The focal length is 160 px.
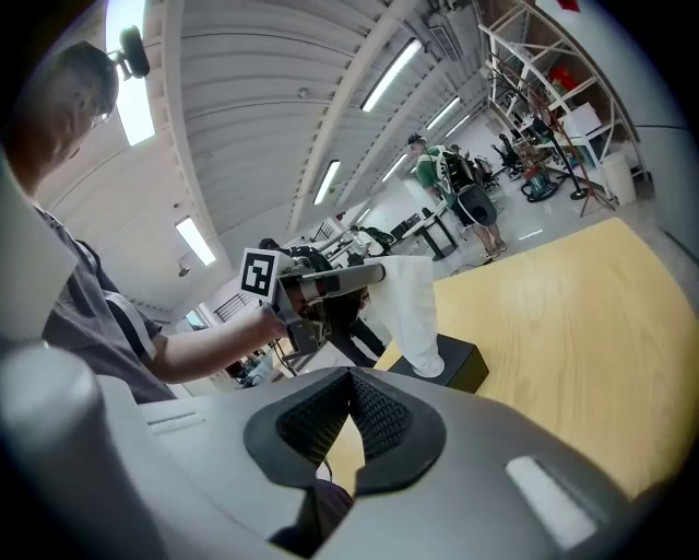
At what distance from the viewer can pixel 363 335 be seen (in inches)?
58.10

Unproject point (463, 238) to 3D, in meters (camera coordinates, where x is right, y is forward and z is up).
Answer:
(2.061, 2.631, 0.813)

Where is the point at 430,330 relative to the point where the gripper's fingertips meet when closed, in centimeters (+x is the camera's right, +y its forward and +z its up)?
(11.2, 9.4, -0.9)

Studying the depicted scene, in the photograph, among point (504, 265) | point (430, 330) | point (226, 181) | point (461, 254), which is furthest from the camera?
point (461, 254)

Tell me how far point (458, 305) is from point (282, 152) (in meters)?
2.715

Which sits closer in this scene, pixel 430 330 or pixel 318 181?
pixel 430 330

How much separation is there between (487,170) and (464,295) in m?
5.969

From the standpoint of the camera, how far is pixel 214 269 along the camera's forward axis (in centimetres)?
287.4

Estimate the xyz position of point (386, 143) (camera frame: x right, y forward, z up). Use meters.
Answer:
(0.834, 3.201, 3.321)

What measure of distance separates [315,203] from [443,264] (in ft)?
9.305

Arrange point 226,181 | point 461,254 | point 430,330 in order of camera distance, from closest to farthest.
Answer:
point 430,330, point 226,181, point 461,254

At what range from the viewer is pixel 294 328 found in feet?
0.716

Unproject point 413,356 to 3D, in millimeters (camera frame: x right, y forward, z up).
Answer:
(85, 208, -99)

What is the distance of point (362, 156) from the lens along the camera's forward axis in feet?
11.268

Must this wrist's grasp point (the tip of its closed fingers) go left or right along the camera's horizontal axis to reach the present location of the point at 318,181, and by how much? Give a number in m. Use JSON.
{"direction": "left", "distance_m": 0.645}

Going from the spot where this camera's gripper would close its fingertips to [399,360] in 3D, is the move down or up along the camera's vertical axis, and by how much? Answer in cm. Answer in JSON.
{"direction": "down", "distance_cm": 8.3}

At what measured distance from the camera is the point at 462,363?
0.580 ft

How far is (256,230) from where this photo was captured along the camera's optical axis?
3.045 m

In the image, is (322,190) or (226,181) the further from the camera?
(322,190)

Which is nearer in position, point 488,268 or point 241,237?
point 488,268

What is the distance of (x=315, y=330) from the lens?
22.8cm

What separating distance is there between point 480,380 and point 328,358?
275.6 cm

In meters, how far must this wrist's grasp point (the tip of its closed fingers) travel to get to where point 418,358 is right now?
0.147

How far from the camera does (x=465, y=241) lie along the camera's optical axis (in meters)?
2.524

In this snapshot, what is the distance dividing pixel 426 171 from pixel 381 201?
13.181 feet

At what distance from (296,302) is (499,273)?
0.463 meters

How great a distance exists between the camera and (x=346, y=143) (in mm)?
2642
